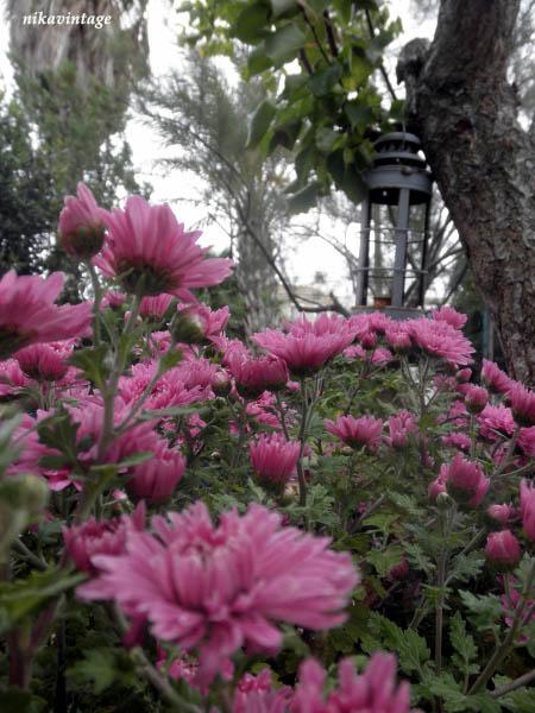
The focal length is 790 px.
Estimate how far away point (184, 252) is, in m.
0.55
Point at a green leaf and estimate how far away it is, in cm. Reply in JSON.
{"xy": [260, 122], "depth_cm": 123.6}
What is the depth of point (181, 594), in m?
0.48
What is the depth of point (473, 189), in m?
1.08
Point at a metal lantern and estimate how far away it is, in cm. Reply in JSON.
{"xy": [394, 227], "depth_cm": 149.6}
